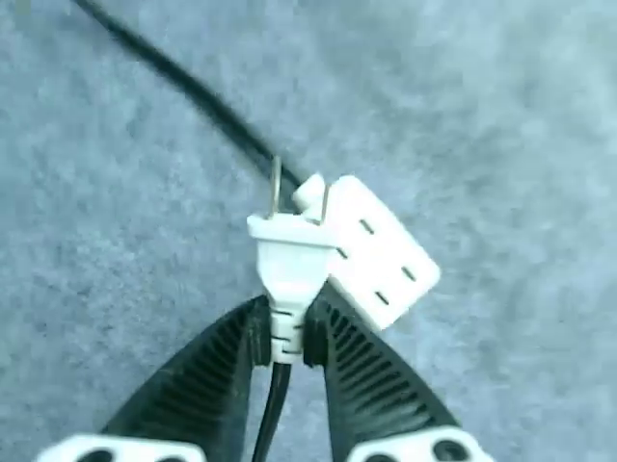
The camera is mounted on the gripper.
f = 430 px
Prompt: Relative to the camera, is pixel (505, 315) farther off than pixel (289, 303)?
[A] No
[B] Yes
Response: B

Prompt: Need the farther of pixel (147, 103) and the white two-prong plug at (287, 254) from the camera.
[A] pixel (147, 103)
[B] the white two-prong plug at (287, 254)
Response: A

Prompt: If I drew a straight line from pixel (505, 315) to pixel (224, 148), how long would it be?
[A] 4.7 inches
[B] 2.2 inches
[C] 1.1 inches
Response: A

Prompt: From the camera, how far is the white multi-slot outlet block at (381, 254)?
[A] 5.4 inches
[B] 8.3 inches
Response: A

